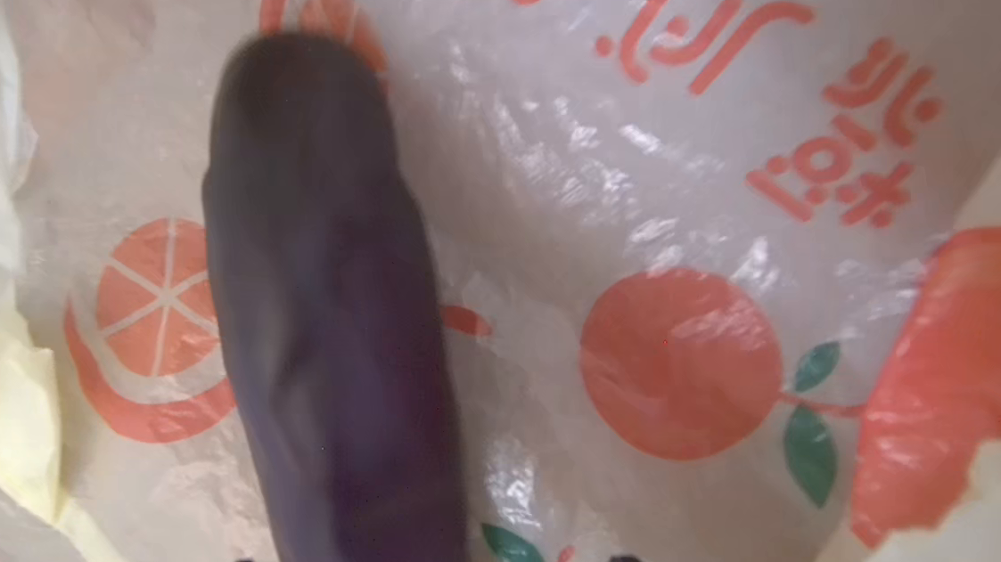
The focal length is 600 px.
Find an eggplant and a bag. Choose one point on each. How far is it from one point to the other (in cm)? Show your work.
Eggplant: pixel (327, 284), depth ~ 12.5 cm
Bag: pixel (679, 8), depth ~ 10.9 cm
Gap across the image ~ 8.2 cm
Depth gap = 12.5 - 10.9 = 1.6 cm
Total distance = sqrt(gap across the image**2 + depth gap**2) = sqrt(8.2**2 + 1.6**2) = 8.4 cm
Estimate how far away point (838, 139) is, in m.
0.111
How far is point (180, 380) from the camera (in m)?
0.168
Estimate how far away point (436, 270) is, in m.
0.141
